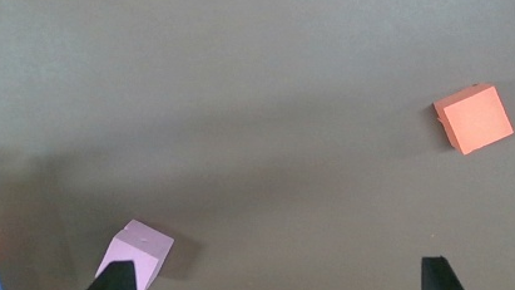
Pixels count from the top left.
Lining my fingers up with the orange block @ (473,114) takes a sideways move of 19.4 centimeters to the right.
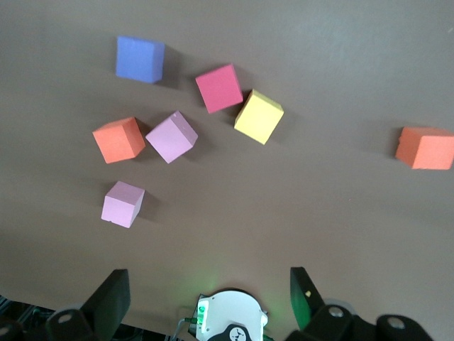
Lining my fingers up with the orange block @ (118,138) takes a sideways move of 18.1 centimeters to the left.
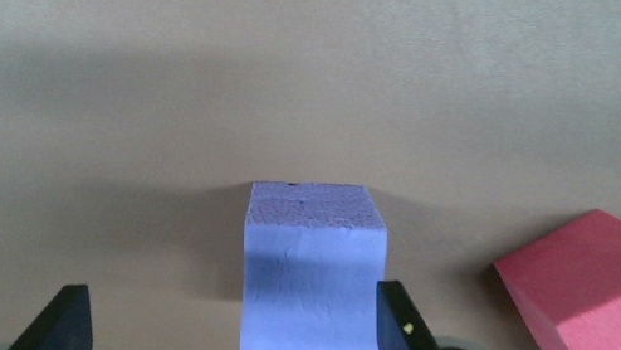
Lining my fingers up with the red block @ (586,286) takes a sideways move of 15.0 centimeters to the right.
